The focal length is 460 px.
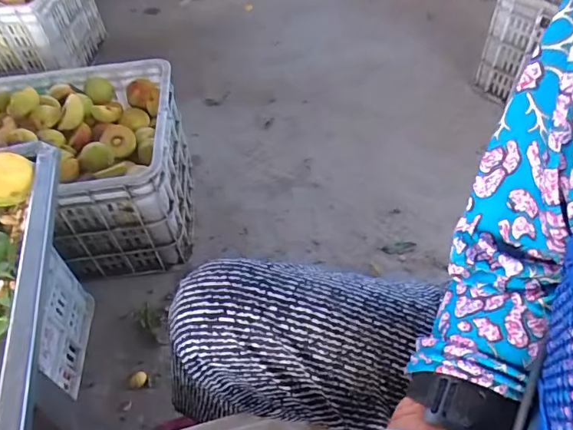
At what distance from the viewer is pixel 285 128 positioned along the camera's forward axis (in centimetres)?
124.5

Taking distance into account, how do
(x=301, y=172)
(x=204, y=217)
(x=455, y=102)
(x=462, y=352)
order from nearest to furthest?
(x=462, y=352) → (x=204, y=217) → (x=301, y=172) → (x=455, y=102)

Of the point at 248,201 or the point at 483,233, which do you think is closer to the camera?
the point at 483,233

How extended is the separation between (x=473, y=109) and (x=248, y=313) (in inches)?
45.44

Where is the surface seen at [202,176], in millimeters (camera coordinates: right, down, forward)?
(-209, -94, 1128)

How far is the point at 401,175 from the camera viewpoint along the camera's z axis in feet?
3.74

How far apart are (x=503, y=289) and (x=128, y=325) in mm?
728

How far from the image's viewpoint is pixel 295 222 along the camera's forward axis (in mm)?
1021

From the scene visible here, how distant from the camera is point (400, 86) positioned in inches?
54.00

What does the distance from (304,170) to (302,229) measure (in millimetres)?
223

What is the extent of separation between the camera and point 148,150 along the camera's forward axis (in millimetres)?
870

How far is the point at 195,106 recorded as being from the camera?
4.141 ft

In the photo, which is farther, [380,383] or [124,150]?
[124,150]

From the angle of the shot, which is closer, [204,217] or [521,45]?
[204,217]

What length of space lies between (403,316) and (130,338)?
601 millimetres

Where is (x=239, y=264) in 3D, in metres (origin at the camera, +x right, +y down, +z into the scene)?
(-0.040, 0.042, 0.385)

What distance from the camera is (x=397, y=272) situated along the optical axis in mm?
930

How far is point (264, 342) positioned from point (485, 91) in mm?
1202

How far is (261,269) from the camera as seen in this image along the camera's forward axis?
1.269 feet

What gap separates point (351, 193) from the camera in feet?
3.57

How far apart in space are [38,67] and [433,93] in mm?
1165

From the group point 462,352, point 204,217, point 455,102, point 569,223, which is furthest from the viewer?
point 455,102

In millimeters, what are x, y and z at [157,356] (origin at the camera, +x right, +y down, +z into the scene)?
(-234, 257, 823)
